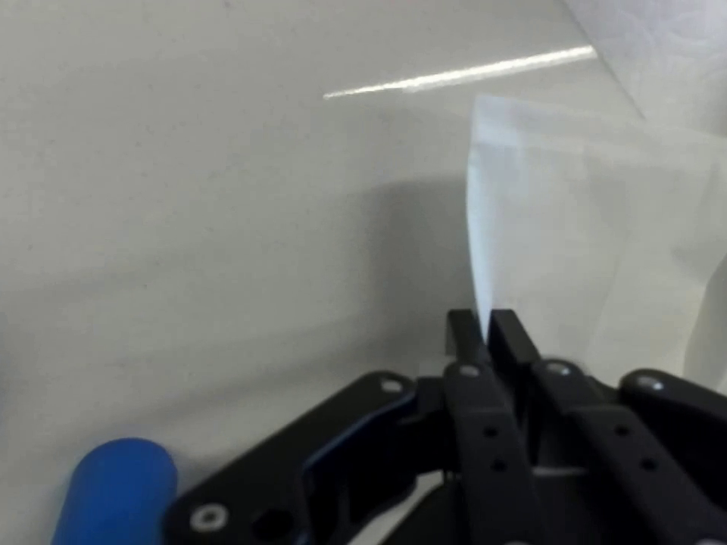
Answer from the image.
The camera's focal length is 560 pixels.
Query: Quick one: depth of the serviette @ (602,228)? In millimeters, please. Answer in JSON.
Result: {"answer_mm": 186}
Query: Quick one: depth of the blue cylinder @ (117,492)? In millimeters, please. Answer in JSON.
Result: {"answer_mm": 148}
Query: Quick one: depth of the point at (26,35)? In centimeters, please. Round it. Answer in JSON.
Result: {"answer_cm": 13}
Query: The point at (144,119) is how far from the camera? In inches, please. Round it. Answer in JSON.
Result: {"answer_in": 6}
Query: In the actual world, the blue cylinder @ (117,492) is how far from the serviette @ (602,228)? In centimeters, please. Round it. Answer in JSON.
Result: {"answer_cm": 17}
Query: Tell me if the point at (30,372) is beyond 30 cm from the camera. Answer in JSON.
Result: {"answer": false}
